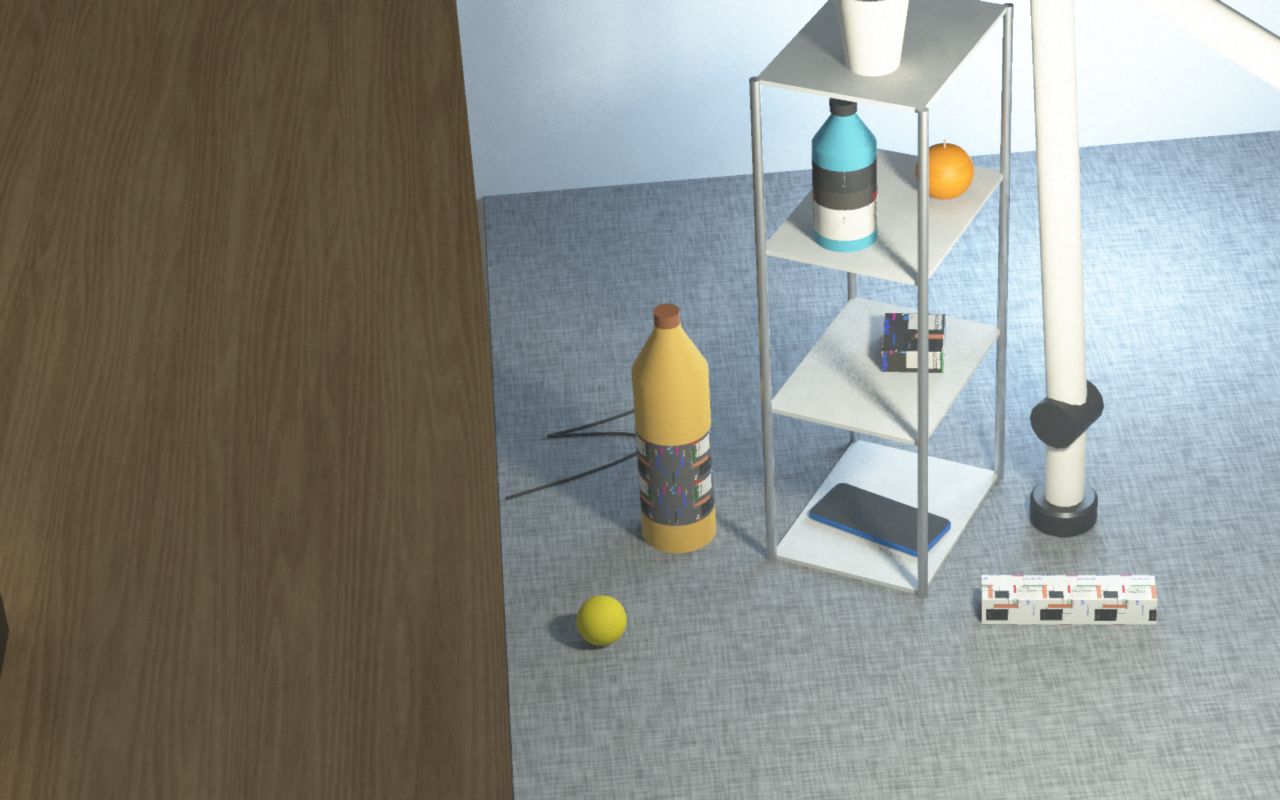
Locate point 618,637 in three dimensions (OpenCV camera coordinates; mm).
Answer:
(-24, 267, 3214)

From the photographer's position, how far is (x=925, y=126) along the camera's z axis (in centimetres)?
292.4

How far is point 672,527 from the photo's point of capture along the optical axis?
3.35m

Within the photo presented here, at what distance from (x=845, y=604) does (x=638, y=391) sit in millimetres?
340

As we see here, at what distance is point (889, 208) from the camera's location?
316.7 centimetres

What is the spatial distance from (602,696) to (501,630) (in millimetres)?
1394

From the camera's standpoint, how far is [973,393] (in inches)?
141.97

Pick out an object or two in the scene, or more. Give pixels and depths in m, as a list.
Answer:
- box [905, 343]: 3.268 m
- ball [601, 620]: 3.195 m

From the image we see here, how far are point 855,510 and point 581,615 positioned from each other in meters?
0.39

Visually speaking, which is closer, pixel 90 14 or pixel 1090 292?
pixel 1090 292

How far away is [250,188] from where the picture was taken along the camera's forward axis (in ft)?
18.89

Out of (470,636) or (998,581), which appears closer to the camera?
(998,581)

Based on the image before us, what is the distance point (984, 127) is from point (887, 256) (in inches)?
41.17

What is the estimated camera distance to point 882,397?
323.1cm

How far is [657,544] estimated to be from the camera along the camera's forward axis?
336.9cm

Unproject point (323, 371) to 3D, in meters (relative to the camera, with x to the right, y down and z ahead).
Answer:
(-0.575, -0.052, 5.187)

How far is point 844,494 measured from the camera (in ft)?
11.22
